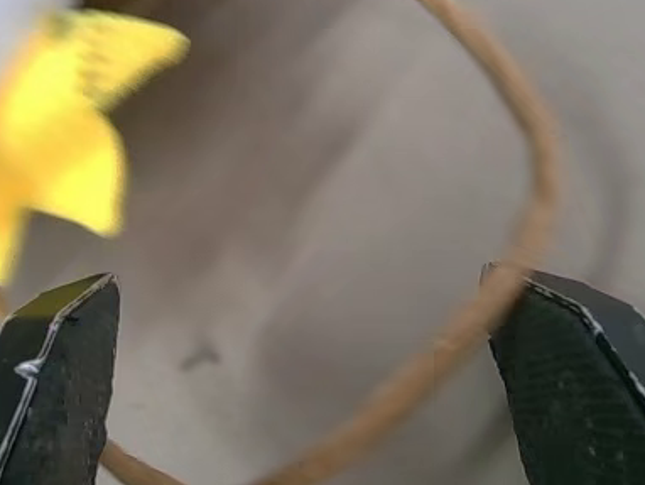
closer: the surface at [54, 71] or the surface at [335, 310]: the surface at [54, 71]
the surface at [211, 389] depth (from camera): 0.125 metres
range to the surface at [622, 357]: 0.074 metres
Euclidean distance the surface at [54, 71] to the surface at [335, 310]: 0.063 metres
d(the surface at [178, 421], the surface at [71, 188]): 0.051 metres
closer: the surface at [178, 421] or the surface at [71, 188]: the surface at [71, 188]
